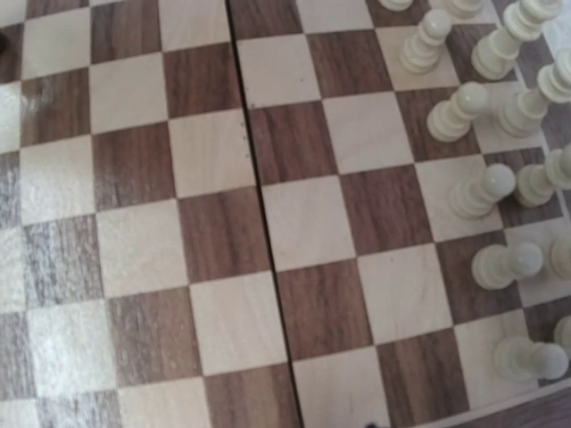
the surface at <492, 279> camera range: 149 mm
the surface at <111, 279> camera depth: 150 mm
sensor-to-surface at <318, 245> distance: 156 mm
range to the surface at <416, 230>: 160 mm
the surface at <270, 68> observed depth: 172 mm
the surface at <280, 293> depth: 152 mm
